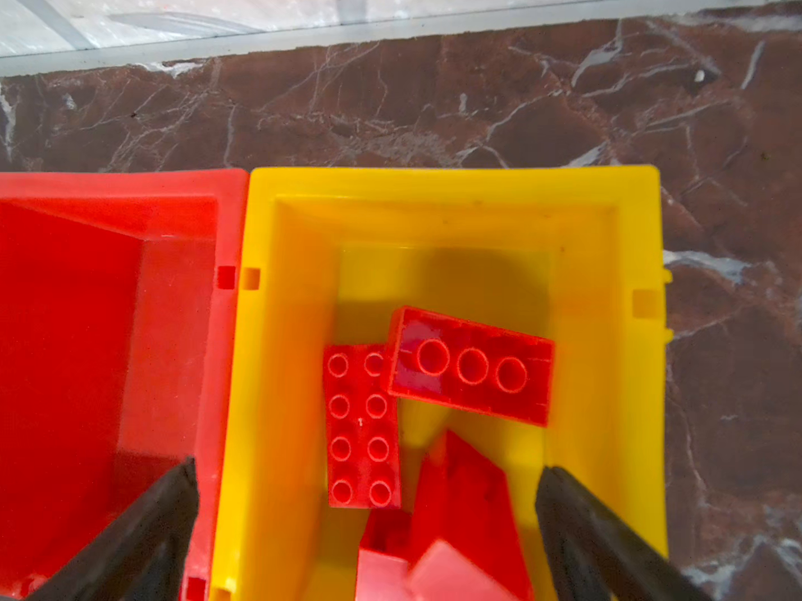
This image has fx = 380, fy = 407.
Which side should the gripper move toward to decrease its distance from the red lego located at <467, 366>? right
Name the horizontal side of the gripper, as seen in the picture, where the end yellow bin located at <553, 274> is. right
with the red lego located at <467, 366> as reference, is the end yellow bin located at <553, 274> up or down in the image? up
